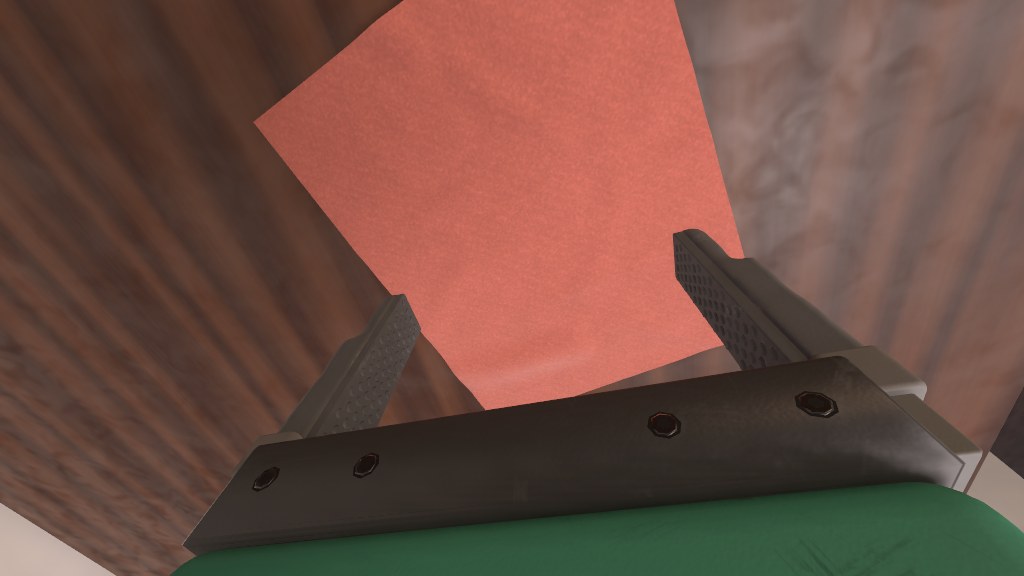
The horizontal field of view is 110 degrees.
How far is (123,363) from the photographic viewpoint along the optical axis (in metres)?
0.333

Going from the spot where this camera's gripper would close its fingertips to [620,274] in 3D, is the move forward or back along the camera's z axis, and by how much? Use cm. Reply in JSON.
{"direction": "forward", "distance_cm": 10.9}

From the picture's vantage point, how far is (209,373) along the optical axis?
0.333m

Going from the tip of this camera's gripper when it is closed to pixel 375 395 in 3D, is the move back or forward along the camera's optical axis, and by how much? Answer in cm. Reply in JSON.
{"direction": "back", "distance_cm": 3.1}

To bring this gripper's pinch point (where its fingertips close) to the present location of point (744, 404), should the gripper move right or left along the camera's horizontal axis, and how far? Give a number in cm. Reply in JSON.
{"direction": "right", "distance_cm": 2.5}

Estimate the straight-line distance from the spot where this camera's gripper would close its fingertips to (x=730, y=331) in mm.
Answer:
73

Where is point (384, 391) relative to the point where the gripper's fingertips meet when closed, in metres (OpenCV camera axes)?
(-0.054, 0.037, -0.025)

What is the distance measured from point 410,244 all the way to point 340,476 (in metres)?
0.210

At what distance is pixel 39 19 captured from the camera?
204 millimetres

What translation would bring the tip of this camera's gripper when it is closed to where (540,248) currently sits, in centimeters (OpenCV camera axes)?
(1.0, -2.6, 10.3)

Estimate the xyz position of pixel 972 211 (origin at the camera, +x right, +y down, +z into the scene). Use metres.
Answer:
(0.288, -0.048, 0.228)

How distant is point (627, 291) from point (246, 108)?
0.274 metres

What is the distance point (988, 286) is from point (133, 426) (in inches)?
29.32

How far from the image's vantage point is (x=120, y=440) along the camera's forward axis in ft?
1.278

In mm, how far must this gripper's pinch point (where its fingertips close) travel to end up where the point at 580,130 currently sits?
116

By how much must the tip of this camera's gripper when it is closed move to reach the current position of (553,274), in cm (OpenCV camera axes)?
(2.0, -0.9, 11.2)

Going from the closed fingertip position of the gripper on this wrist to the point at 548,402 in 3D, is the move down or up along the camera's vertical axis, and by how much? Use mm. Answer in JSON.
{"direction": "down", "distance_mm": 22}

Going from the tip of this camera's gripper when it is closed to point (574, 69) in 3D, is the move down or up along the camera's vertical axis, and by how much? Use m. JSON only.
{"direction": "up", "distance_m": 0.119}

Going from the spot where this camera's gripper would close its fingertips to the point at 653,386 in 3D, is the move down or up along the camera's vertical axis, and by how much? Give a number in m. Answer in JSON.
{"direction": "down", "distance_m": 0.018}

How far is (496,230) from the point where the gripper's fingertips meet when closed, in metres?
0.107
